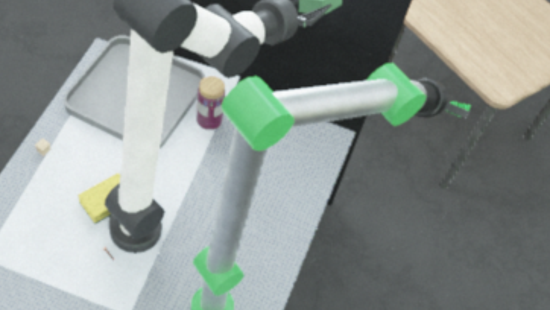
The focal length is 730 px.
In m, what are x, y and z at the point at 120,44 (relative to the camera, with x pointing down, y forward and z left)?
(-0.272, 1.758, 0.379)

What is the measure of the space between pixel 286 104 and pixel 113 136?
2.568 ft

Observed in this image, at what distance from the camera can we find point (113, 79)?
169.4 cm

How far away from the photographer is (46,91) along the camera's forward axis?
247.7cm

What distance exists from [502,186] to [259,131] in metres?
1.79

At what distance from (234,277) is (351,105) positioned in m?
0.39

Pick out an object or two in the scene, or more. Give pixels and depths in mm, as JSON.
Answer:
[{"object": "jar", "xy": [210, 102], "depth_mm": 1561}]

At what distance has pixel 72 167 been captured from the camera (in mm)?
1547

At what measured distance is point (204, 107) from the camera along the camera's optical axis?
1.58 m

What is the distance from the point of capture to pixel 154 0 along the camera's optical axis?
98.3cm

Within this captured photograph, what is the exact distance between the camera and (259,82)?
0.91 m

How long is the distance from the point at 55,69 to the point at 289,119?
184.2 cm

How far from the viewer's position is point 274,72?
6.460 feet

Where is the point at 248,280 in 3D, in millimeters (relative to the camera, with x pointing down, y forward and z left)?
(251, 1459, 55)

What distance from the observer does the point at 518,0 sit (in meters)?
2.33
